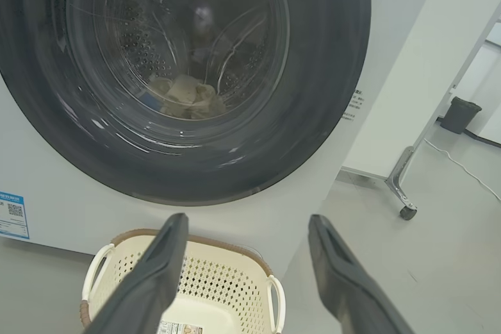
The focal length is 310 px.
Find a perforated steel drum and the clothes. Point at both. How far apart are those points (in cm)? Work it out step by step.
Perforated steel drum: at (138, 49), depth: about 45.6 cm
Clothes: at (186, 96), depth: about 49.2 cm
Offset across the image: about 8.8 cm
Depth offset = 49.2 - 45.6 = 3.6 cm
Straight-line distance = sqrt(offset across the image^2 + depth offset^2) = sqrt(8.8^2 + 3.6^2) = 9.5 cm
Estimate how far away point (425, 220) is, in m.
1.22
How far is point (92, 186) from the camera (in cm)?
51.0
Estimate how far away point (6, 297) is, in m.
0.51
